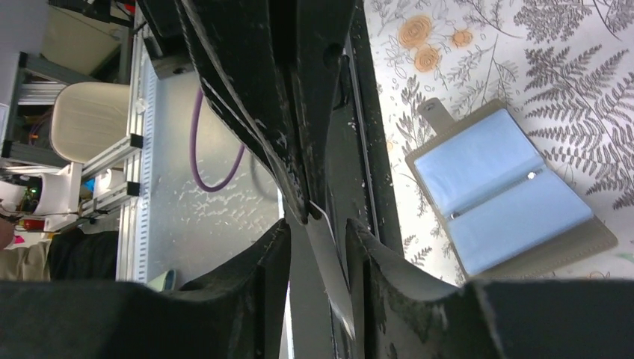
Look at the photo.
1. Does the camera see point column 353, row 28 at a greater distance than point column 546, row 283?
yes
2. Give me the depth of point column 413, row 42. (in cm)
36.6 centimetres
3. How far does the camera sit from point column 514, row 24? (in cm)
30.8 centimetres
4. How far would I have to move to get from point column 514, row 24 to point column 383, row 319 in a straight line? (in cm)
35.0 centimetres
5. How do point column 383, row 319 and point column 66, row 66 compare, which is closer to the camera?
point column 383, row 319
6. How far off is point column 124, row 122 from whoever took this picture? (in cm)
129.9 centimetres
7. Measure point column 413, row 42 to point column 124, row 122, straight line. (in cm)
129.8 centimetres
